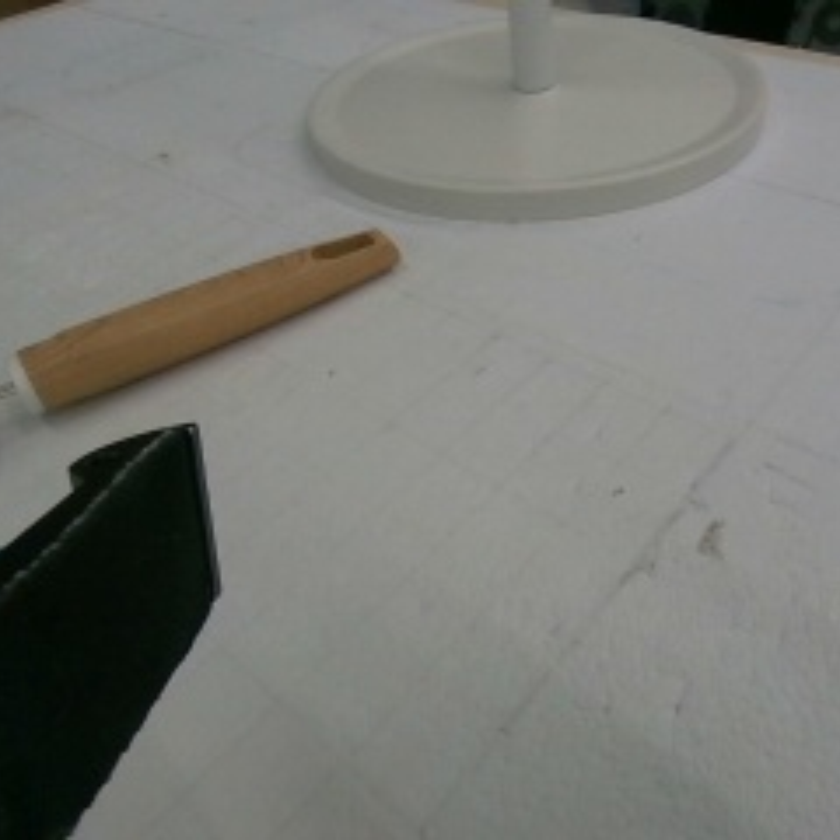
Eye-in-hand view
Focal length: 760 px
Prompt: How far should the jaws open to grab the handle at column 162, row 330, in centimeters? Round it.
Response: 2 centimeters

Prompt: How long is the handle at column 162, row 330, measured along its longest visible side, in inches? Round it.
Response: 5 inches

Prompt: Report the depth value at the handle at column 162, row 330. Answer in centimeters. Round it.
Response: 22 centimeters

